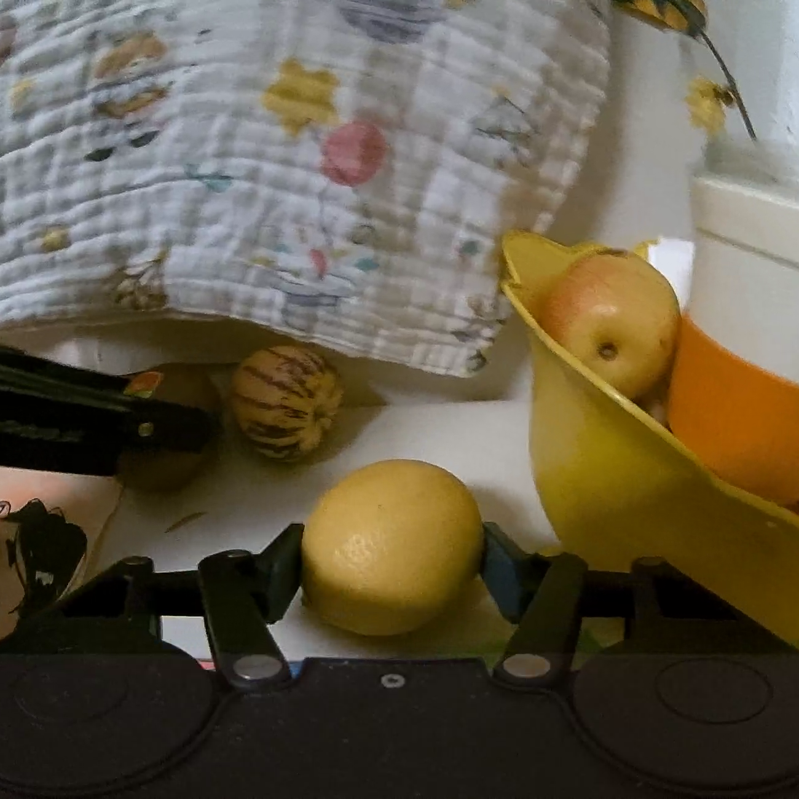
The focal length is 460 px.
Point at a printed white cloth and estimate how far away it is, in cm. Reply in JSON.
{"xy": [314, 170], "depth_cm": 15.1}
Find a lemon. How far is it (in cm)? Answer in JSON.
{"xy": [393, 542], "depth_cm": 11.2}
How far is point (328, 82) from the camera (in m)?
0.131
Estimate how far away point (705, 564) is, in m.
0.091
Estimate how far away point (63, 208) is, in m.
0.146
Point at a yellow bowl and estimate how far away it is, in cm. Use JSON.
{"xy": [621, 489], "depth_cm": 10.9}
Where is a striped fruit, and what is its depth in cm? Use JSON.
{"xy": [287, 395], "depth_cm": 19.1}
